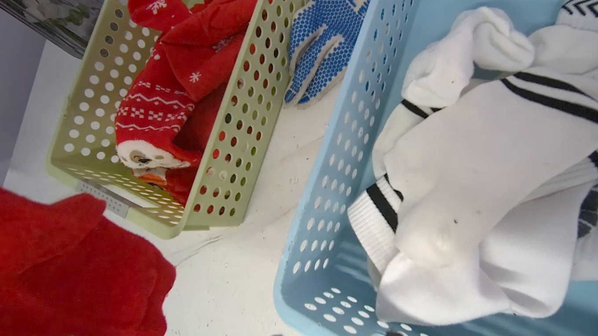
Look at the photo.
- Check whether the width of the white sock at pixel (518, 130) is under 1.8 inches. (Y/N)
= N
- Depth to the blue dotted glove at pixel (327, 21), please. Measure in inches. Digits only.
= 12.0
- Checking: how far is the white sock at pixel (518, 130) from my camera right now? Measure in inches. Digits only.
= 7.0
